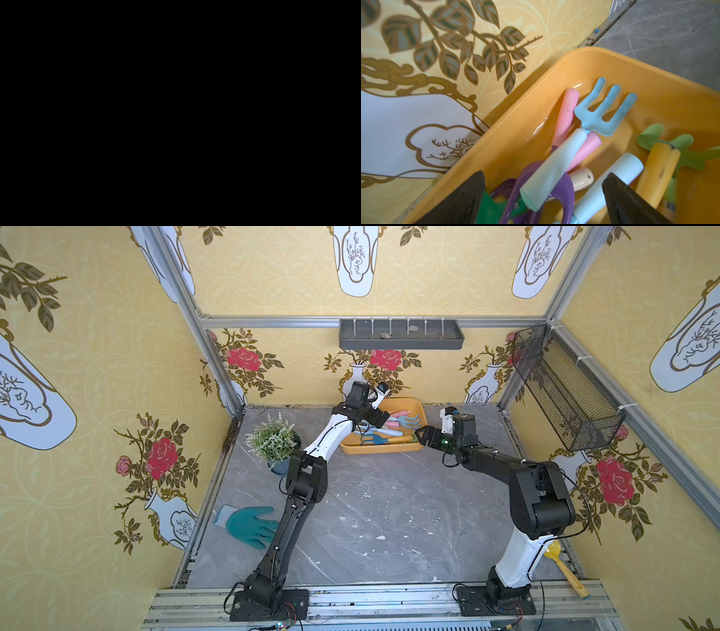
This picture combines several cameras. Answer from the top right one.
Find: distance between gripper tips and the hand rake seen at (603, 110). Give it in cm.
15.7 cm
